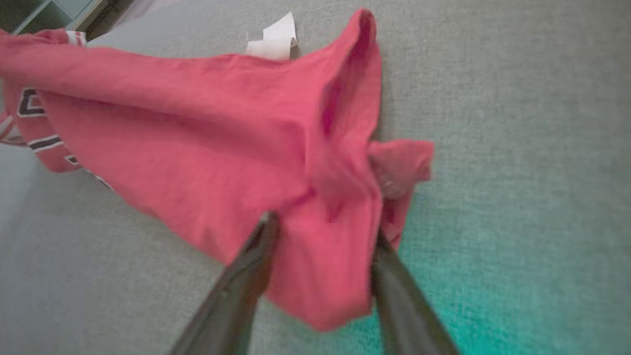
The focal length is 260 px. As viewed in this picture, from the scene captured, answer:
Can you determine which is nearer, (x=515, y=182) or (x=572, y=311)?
(x=572, y=311)

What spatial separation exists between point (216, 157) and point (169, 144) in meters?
0.034

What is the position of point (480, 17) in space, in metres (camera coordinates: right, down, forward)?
(0.087, -0.085, 0.139)

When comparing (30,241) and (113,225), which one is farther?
(30,241)

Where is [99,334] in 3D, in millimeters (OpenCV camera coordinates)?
(-121, 88, 131)

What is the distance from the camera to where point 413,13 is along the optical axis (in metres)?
0.156

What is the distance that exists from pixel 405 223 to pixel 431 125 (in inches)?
1.84

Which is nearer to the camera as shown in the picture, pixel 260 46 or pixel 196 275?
pixel 196 275

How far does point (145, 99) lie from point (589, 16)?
228 millimetres

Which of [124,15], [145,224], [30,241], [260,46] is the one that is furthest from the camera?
[124,15]

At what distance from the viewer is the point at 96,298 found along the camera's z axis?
141 millimetres

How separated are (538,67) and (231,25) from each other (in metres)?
0.222

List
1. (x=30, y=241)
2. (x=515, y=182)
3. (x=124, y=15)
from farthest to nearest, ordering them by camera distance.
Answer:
1. (x=124, y=15)
2. (x=30, y=241)
3. (x=515, y=182)

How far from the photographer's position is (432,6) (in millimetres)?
155

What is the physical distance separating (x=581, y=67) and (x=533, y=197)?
67mm

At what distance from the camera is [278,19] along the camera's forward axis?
0.205 m

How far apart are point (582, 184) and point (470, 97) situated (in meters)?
0.054

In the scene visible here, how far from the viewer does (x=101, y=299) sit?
139 mm

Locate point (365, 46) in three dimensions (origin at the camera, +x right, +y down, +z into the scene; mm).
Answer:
(26, -69, 140)

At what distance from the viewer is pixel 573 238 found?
8.1cm

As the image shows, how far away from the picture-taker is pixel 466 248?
3.54 inches

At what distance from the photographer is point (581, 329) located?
0.070 meters

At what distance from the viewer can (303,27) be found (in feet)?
0.608
